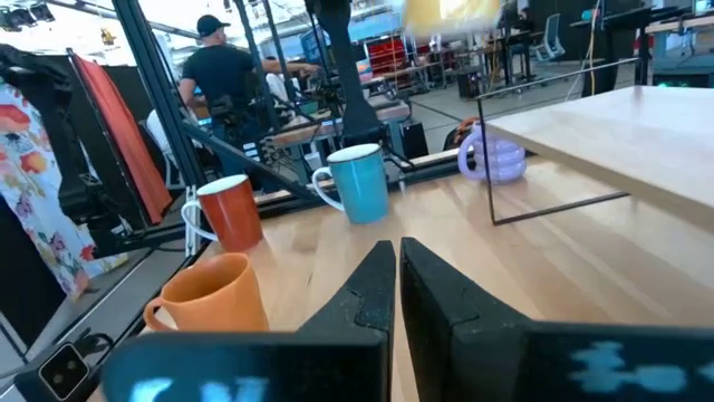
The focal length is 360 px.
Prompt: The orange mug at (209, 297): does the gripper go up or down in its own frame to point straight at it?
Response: Down

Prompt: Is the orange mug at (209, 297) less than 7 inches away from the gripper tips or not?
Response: No

